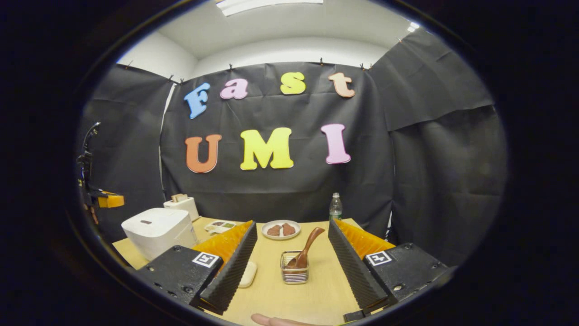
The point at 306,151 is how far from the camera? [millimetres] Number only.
921
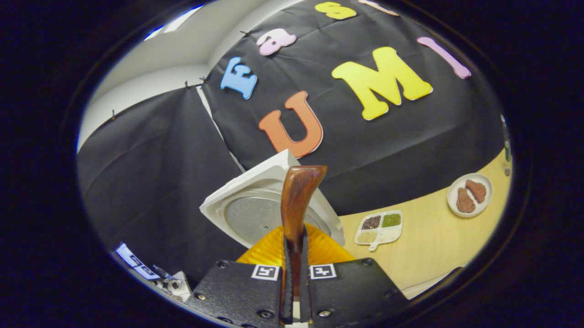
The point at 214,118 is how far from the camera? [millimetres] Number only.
812
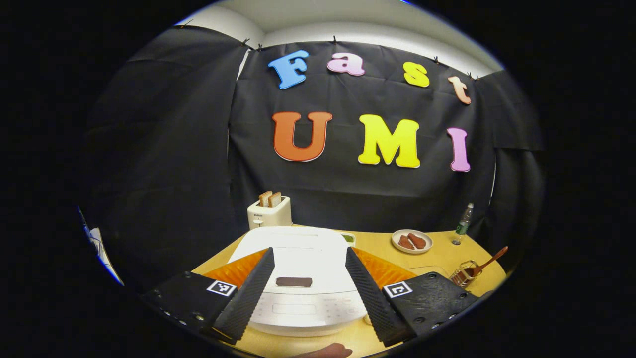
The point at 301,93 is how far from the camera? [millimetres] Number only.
718
